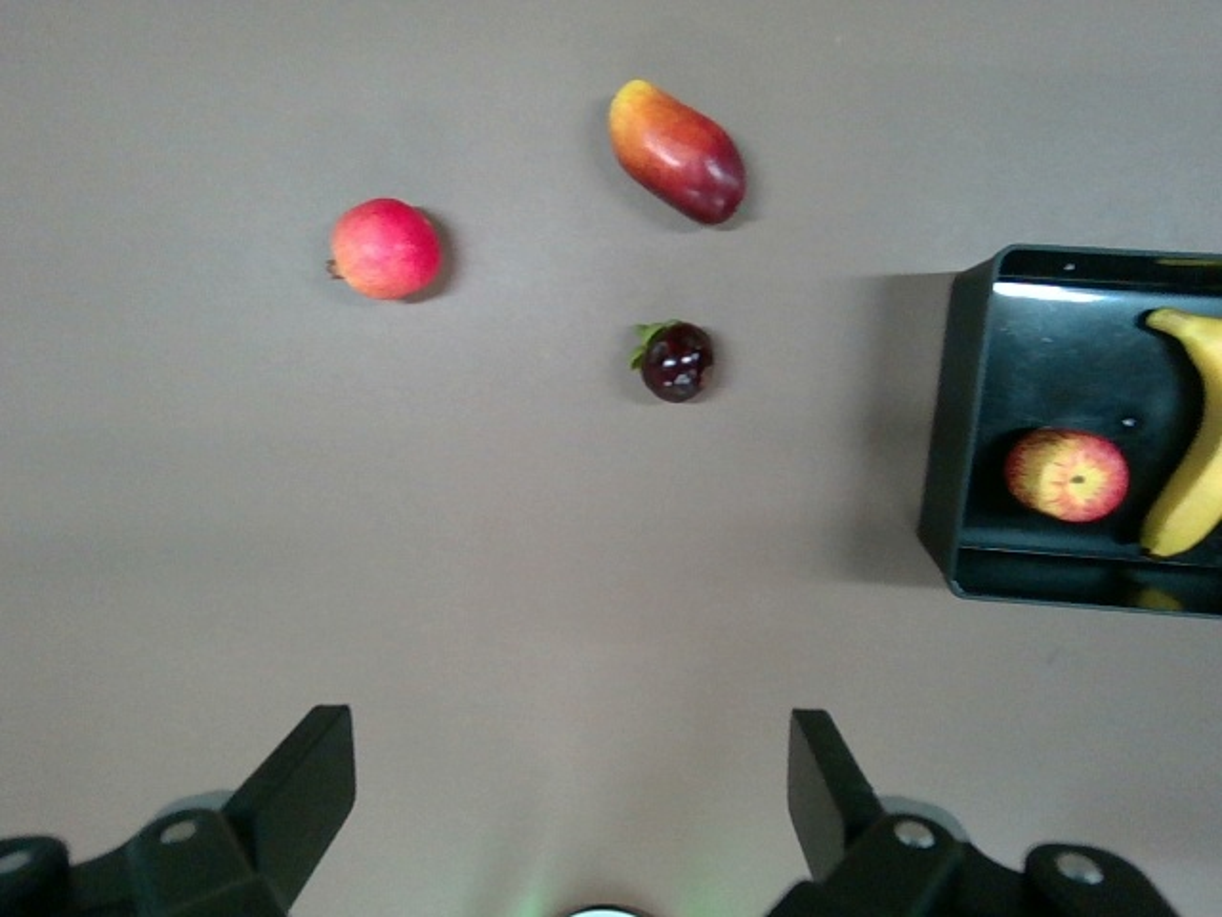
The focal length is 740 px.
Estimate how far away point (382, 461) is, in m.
0.64
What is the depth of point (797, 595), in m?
0.63
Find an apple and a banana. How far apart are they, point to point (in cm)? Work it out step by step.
Apple: pixel (1064, 476), depth ≈ 53.1 cm
Banana: pixel (1188, 461), depth ≈ 56.5 cm
Difference in the image plane ≈ 11.8 cm
Depth difference = 56.5 - 53.1 = 3.4 cm
Straight-line distance = sqrt(difference in the image plane^2 + depth difference^2) = sqrt(11.8^2 + 3.4^2) = 12.3 cm
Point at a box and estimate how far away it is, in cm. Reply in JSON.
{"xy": [955, 440], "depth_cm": 53.3}
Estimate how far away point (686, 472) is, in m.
0.62
